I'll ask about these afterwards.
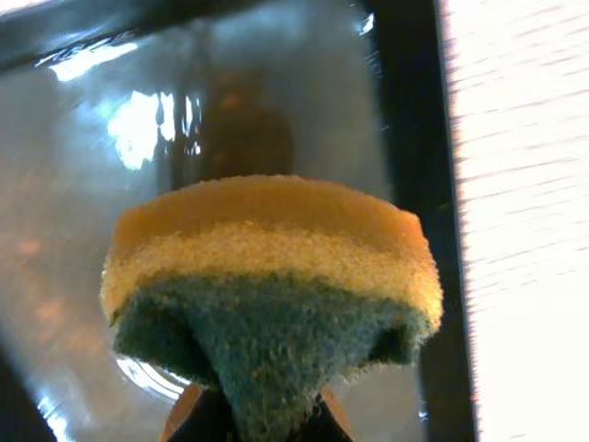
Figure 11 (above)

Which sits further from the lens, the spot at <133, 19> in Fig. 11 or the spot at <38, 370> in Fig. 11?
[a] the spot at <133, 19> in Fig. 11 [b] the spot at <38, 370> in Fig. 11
b
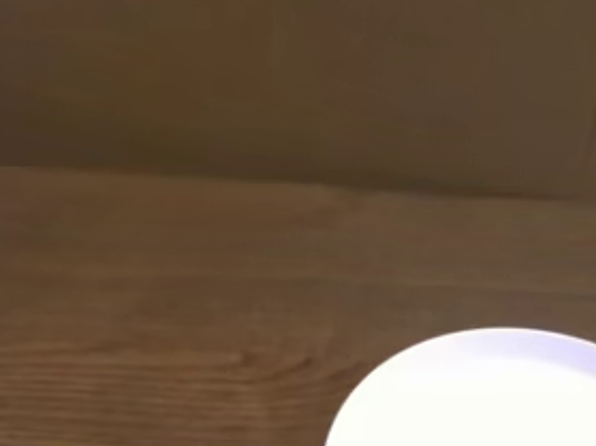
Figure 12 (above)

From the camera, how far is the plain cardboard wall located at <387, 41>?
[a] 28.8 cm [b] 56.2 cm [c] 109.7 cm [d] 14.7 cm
b
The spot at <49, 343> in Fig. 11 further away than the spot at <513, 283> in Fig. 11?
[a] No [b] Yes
a
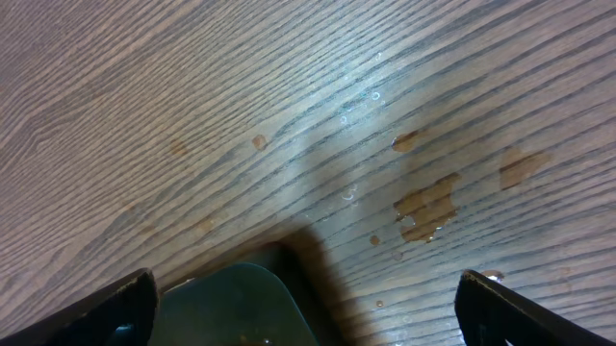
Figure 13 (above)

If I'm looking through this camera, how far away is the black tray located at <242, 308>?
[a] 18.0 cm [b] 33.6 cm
a
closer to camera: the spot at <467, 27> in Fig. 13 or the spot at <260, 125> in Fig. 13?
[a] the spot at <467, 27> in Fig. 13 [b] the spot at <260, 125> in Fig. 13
a
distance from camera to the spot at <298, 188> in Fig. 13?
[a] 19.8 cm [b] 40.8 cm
a
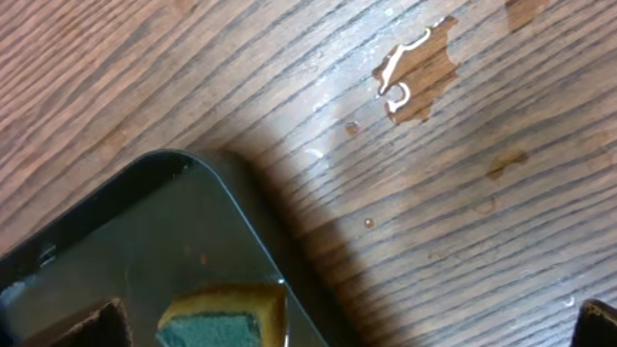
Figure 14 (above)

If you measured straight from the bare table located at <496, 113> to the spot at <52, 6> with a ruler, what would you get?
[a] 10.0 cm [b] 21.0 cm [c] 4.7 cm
b
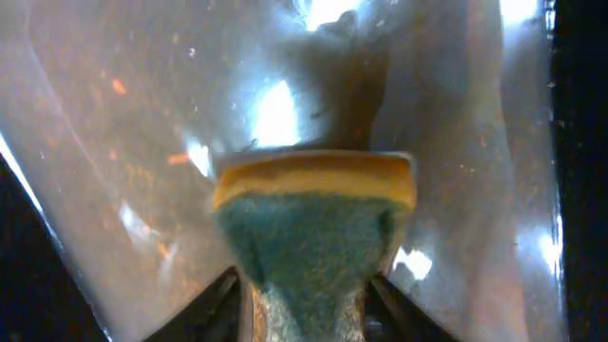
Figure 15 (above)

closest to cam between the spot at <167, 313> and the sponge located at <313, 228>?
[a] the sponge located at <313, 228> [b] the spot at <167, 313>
a
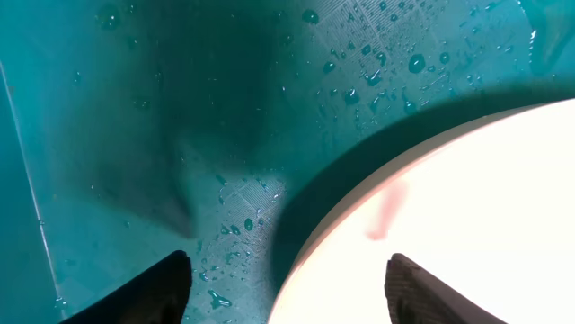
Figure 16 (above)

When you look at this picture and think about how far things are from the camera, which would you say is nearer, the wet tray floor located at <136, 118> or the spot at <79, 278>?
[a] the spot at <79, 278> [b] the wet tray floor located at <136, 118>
b
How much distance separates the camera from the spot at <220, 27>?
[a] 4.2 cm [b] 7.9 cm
b
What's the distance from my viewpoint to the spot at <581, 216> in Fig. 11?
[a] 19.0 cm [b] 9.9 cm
a
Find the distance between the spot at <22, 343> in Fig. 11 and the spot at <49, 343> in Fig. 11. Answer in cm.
1.1 cm.
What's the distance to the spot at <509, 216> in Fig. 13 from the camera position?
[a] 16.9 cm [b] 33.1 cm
a
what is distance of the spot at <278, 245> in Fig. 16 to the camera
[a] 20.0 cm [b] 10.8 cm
b
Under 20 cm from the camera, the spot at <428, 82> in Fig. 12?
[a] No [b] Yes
a
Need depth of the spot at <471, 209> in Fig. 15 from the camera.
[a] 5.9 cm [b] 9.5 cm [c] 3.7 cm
b
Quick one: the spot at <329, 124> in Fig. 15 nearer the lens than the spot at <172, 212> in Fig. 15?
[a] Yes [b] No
a
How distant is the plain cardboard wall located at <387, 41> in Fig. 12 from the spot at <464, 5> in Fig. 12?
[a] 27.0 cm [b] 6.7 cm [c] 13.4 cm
b
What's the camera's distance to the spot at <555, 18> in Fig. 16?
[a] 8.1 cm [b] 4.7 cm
a
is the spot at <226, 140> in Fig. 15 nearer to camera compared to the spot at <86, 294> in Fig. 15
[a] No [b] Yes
b
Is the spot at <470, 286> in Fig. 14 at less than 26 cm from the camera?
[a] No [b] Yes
b
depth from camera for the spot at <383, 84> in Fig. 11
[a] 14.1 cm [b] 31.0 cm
a
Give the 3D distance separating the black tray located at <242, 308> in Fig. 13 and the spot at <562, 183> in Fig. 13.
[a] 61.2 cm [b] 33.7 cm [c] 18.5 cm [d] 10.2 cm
c
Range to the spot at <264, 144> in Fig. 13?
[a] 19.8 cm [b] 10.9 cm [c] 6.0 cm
a
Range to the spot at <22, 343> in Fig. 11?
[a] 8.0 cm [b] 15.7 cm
b
